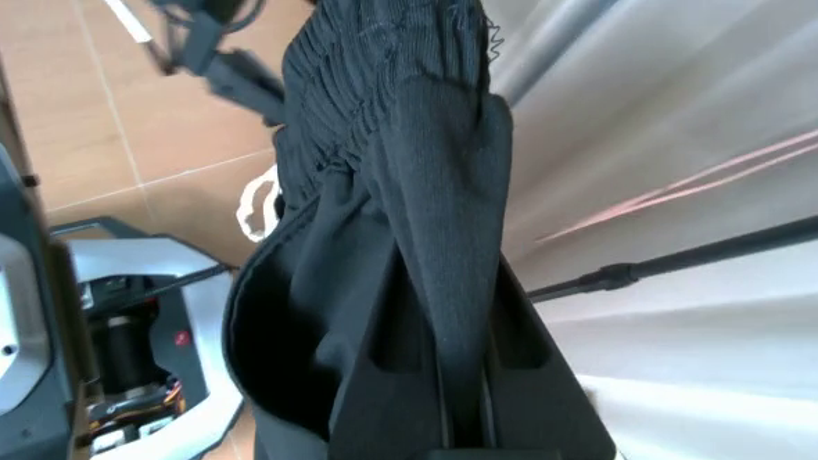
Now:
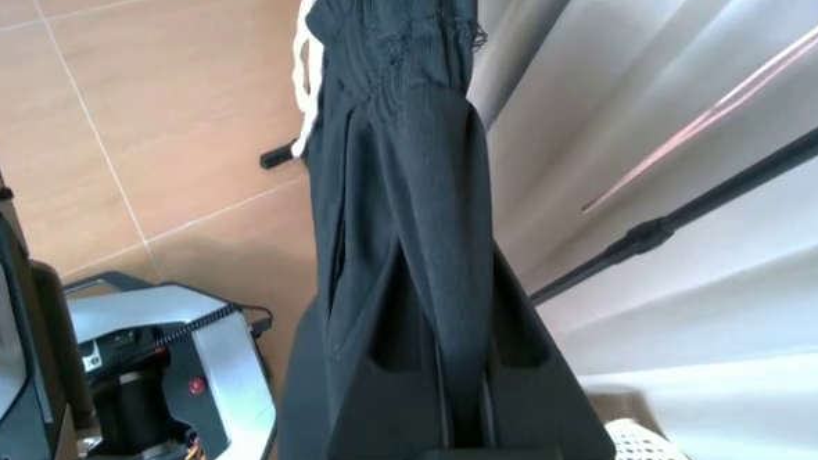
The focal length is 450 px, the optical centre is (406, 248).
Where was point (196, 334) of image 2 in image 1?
[185, 289]
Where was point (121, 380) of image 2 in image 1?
[110, 323]
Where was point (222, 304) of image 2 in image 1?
[213, 262]
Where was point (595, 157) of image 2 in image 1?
[589, 178]
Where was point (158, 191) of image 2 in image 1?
[158, 135]
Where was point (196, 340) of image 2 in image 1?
[185, 294]
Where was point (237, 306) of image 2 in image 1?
[228, 267]
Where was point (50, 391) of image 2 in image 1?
[69, 373]
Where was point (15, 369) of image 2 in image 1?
[41, 353]
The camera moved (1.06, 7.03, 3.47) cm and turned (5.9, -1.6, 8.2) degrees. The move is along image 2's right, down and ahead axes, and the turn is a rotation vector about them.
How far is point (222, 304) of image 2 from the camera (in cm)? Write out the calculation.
Same point in image 1: (213, 262)
Lens distortion: small
With the camera's turn undone = (213, 262) rotated by (-5.9, 1.6, -8.2) degrees = (233, 335)
Parallax in y = 335 − 304 = 31 px
Pixels from centre = 335 − 248 = 87 px
Depth = (focal length × move down − pixels from centre × move ahead) / parallax = (450 × 7.03 − 87 × 3.47) / 31 = (3163.5 − 301.89) / 31 = 2861.61 / 31 = 92.3 cm
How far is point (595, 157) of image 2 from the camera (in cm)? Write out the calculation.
Same point in image 1: (589, 178)
Lens distortion: small
With the camera's turn undone = (589, 178) rotated by (-5.9, 1.6, -8.2) degrees = (593, 198)
Parallax in y = 198 − 157 = 41 px
Pixels from centre = 198 − 248 = -50 px
Depth = (focal length × move down − pixels from centre × move ahead) / parallax = (450 × 7.03 − (-50) × 3.47) / 41 = (3163.5 − (-173.5)) / 41 = 3337 / 41 = 81.4 cm
